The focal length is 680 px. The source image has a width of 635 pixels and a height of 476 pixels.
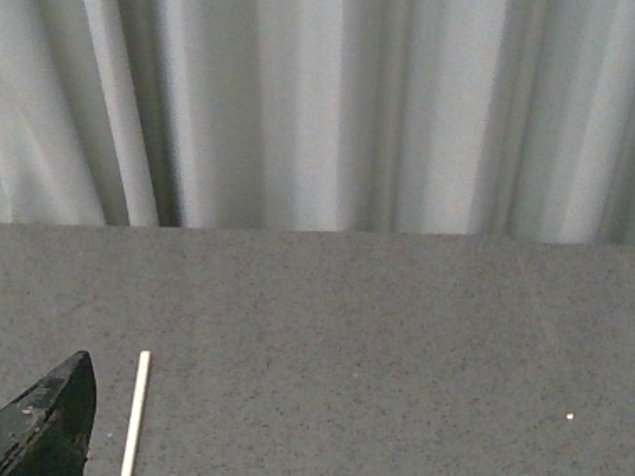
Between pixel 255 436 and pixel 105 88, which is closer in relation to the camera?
pixel 255 436

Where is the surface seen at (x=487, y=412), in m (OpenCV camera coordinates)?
(0.120, 0.123, 0.481)

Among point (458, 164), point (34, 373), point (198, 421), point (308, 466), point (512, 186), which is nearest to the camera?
point (308, 466)

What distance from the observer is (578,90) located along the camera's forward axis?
630 millimetres

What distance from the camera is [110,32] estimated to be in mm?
573

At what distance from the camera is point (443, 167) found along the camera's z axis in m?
0.670

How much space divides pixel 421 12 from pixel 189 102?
22.9cm

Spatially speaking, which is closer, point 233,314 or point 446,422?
point 446,422

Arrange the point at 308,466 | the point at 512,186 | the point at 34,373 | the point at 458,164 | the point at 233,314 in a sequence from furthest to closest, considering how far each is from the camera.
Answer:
the point at 512,186, the point at 458,164, the point at 233,314, the point at 34,373, the point at 308,466

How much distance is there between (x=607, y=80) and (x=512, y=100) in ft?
0.276

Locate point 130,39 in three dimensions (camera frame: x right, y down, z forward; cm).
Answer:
(-17.1, -18.3, 60.9)

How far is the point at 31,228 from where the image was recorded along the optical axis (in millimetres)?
676

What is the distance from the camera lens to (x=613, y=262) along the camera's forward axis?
647mm

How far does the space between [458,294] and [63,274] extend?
0.357 m

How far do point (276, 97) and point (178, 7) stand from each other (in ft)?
0.444

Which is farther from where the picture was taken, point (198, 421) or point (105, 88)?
point (105, 88)

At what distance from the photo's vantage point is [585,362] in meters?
0.527

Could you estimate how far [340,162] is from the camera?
0.654 metres

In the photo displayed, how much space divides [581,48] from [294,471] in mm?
450

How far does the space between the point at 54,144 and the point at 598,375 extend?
0.515m

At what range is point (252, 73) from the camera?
0.654 m

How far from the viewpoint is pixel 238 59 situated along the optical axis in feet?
2.082

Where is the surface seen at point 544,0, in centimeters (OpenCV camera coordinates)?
(20.6, -21.5, 60.5)
